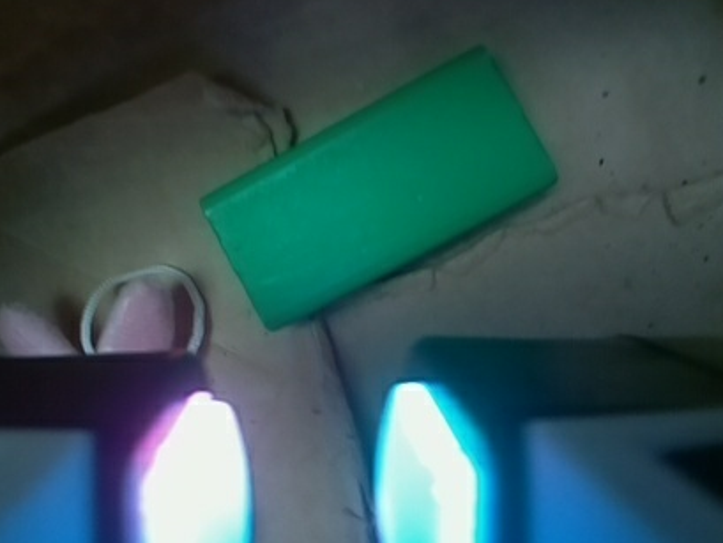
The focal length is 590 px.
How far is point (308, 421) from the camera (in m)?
0.122
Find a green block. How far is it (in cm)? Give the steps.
Position in the image: (419, 168)
Opposite edges: (235, 268), (523, 111)
Apparent size = √((523 − 235)² + (268 − 111)²) = 328 px
Actual size ≈ 6.0 cm
Distance = focal length × actual size ÷ apparent size = 590 × 6.0 ÷ 328 = 10.8 cm
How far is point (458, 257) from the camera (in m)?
0.116
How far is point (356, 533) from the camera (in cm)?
11.9
